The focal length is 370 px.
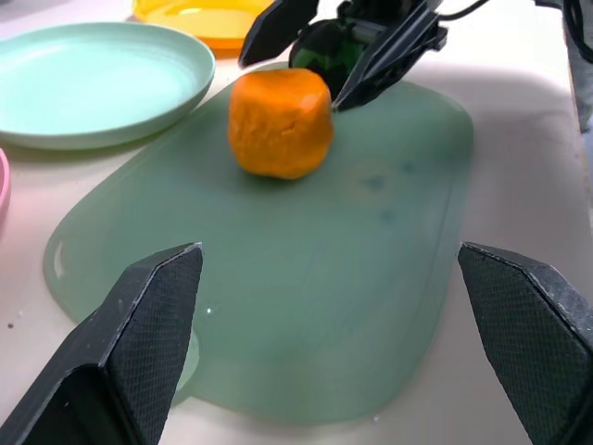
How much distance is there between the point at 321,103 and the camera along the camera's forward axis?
0.205 m

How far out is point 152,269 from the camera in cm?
7.4

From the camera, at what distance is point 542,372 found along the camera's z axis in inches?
2.68

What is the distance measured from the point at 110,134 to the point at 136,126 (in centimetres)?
1.7

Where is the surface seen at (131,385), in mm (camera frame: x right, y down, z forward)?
(-28, 28, 62)

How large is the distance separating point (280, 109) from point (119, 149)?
0.425 feet

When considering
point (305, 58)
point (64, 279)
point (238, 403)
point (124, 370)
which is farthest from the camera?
point (305, 58)

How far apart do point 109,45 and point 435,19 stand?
305mm

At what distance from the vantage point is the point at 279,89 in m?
0.205

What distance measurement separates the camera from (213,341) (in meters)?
0.160

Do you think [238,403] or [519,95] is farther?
[519,95]

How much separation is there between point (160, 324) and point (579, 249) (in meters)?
0.237

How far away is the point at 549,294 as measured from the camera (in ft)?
0.223

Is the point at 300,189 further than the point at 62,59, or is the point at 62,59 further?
the point at 62,59

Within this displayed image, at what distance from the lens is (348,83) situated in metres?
0.185

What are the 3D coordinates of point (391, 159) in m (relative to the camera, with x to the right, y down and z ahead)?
(0.067, -0.045, 0.257)

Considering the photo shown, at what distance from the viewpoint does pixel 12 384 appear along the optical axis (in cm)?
14.7

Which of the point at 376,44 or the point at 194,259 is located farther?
the point at 376,44

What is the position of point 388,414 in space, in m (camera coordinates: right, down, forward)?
(0.036, 0.076, 0.143)

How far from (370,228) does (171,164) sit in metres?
0.137

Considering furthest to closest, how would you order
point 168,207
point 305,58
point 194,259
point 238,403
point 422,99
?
point 422,99
point 305,58
point 168,207
point 238,403
point 194,259

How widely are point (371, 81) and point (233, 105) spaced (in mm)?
79

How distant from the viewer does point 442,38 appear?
0.675ft
